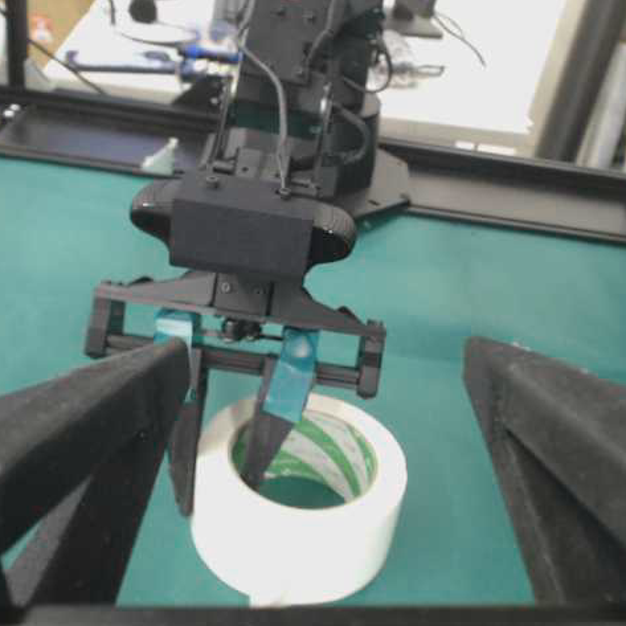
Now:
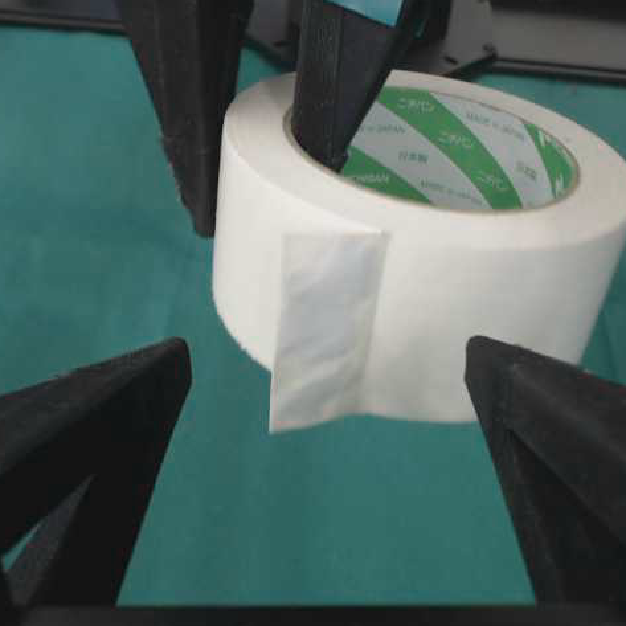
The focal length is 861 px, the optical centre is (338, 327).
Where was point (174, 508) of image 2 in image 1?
hidden
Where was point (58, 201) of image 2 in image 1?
[44, 283]
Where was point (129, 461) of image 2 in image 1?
on the gripper
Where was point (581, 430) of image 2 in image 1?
on the gripper
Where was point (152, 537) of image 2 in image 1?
hidden
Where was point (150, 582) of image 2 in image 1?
hidden
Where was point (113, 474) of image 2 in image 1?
on the gripper
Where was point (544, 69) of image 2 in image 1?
[449, 214]
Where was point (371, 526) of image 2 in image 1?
hidden
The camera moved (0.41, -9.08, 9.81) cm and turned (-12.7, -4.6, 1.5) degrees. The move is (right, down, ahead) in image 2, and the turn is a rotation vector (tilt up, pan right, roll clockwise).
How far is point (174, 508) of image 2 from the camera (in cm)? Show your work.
Same point in image 1: hidden, so can't triangulate
Depth by eye ≈ 38.4 cm
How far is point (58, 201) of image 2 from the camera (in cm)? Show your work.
Same point in image 1: (44, 283)
Lens distortion: small
With the camera's turn undone = (44, 283) rotated by (12.7, 4.6, -1.5) degrees = (107, 97)
Disparity in y = 97 − 201 = -104 px
Pixels from centre = 97 − 327 = -230 px
Depth = (focal length × move down − pixels from centre × move ahead) ÷ disparity = (861 × (-9.08) − (-230) × 9.81) ÷ (-104) = (-7817.88 − (-2256.3)) ÷ (-104) = -5561.58 ÷ (-104) = 53.5 cm
